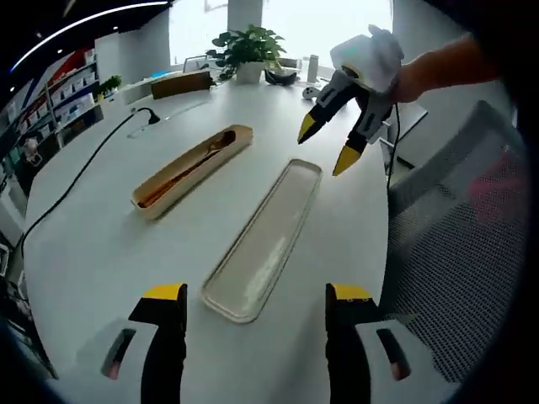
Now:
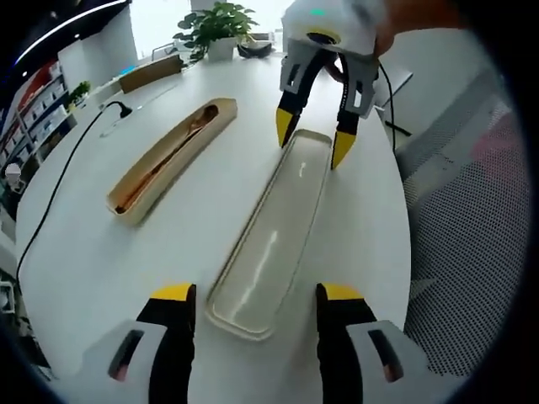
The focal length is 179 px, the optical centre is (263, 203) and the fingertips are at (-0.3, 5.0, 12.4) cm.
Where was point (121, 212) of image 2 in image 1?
[143, 207]
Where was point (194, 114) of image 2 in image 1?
[215, 137]
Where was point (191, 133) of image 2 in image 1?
[210, 153]
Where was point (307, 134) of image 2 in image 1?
[302, 163]
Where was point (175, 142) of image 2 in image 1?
[196, 158]
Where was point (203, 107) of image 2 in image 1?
[223, 131]
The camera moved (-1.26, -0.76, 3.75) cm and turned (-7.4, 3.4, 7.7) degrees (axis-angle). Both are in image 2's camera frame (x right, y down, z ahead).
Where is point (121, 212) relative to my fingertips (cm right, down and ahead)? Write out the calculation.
In image 1: (143, 207)
Lens distortion: too large to triangulate
Depth by eye: about 14.5 cm
Right of the camera: about -15.0 cm
Down from the camera: about 0.9 cm
From the fingertips = (right, down, depth) - fingertips = (-15.0, 0.9, 14.5) - (-0.3, 5.0, 12.4) = (-14.7, -4.1, 2.1) cm
Between the fingers? no
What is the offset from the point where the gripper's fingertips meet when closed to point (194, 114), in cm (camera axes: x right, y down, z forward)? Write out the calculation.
In image 1: (215, 137)
Lens distortion: too large to triangulate
Depth by eye: about 23.0 cm
Right of the camera: about -10.3 cm
Down from the camera: about -13.3 cm
From the fingertips = (right, down, depth) - fingertips = (-10.3, -13.3, 23.0) - (-0.3, 5.0, 12.4) = (-10.0, -18.3, 10.6) cm
Between the fingers? no
